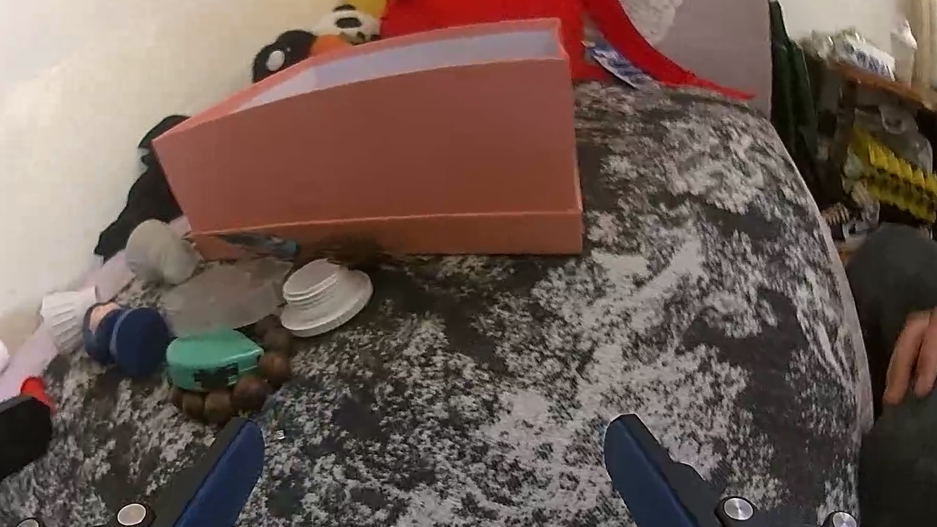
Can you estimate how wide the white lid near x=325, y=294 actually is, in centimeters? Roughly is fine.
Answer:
6
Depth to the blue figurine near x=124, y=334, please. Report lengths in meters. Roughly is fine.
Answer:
0.25
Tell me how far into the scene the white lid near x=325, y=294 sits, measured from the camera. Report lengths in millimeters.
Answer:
260
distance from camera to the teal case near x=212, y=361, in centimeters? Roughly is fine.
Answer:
22
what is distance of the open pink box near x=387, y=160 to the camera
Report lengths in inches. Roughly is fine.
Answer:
10
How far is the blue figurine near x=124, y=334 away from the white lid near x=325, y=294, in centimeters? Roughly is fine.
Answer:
16
